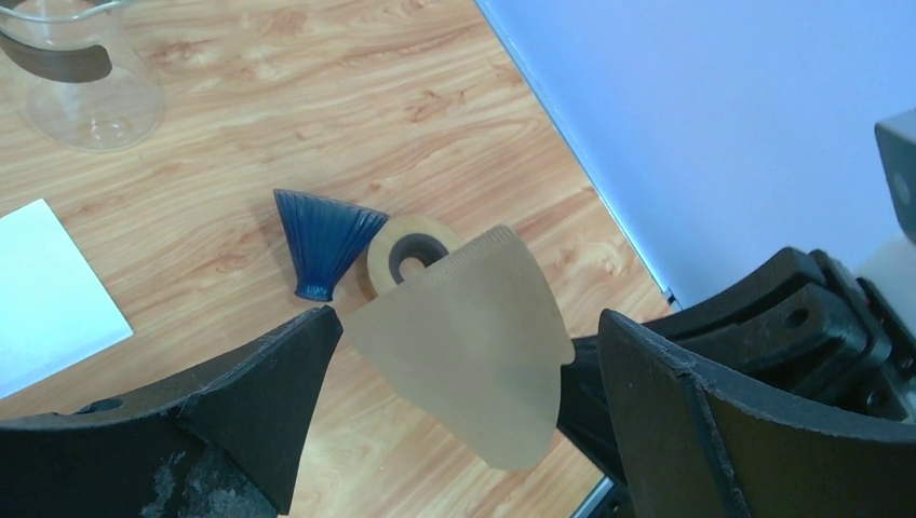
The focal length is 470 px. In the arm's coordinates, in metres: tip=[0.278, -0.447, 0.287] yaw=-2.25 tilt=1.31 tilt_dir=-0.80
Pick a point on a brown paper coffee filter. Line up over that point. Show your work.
Brown paper coffee filter: at (462, 337)
Spot straight below the gripper: (407, 349)
Gap right in the image ≈ 0.015 m
Gap up in the image ≈ 0.002 m
Image right, in the arm's axes = (cos(yaw), sin(yaw)) = (cos(-2.25), sin(-2.25)) = (-0.628, -0.778)
Image up, in the arm's axes = (-sin(yaw), cos(yaw)) = (0.778, -0.628)
Move = gap right * image right + gap up * image up = 0.015 * (-0.628, -0.778) + 0.002 * (0.778, -0.628) = (-0.008, -0.013) m
Goal = tip + move = (0.278, -0.447) + (-0.008, -0.013) = (0.270, -0.460) m
Length of the move = sqrt((-0.008)^2 + (-0.013)^2) = 0.015 m
Lined up already (within 0.02 m)? 0.015 < 0.02, so yes
